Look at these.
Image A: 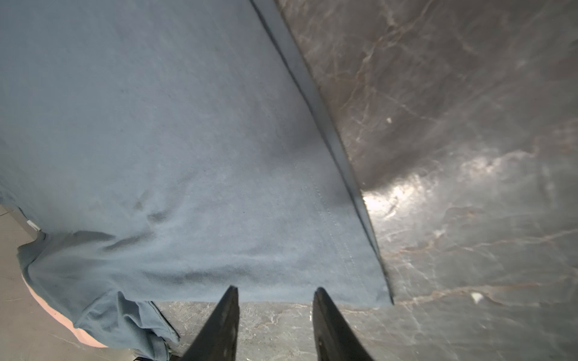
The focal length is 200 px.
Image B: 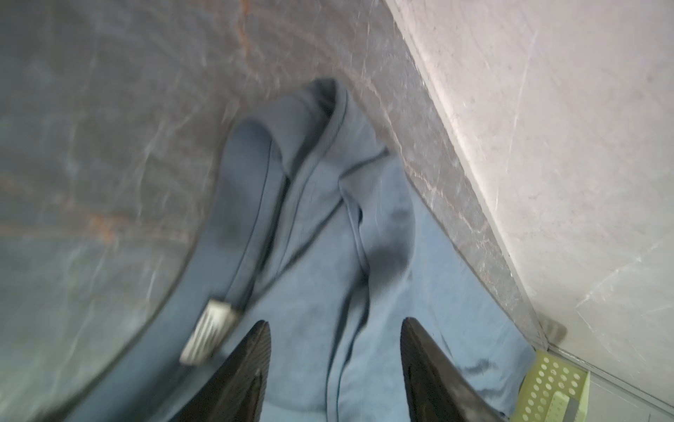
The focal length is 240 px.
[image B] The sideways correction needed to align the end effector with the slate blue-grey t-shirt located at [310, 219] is 0.5 inches left.
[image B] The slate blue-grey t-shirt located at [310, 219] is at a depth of 5.3 inches.
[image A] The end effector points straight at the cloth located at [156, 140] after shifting 3.5 inches left and 1.7 inches up.
